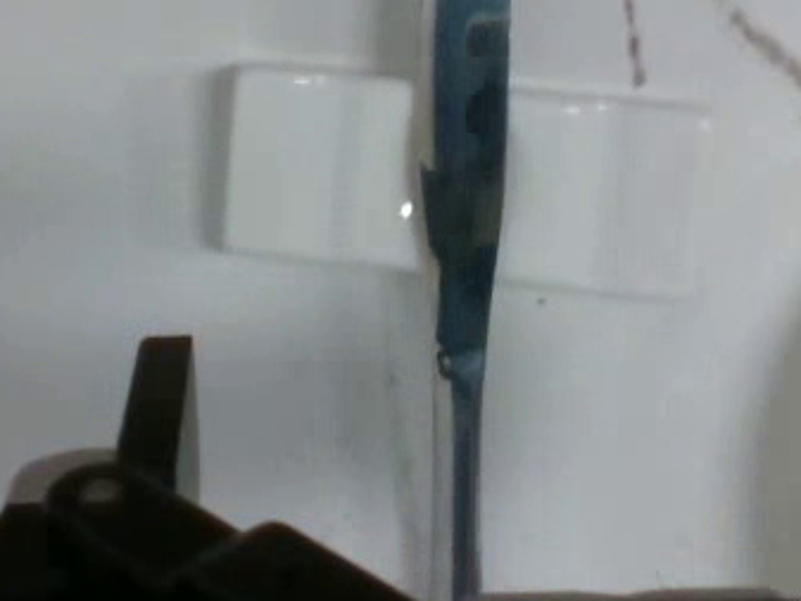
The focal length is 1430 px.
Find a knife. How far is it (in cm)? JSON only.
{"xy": [469, 13], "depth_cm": 30.3}
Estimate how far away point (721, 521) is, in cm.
31.3
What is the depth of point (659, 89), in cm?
31.4
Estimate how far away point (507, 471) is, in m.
0.317
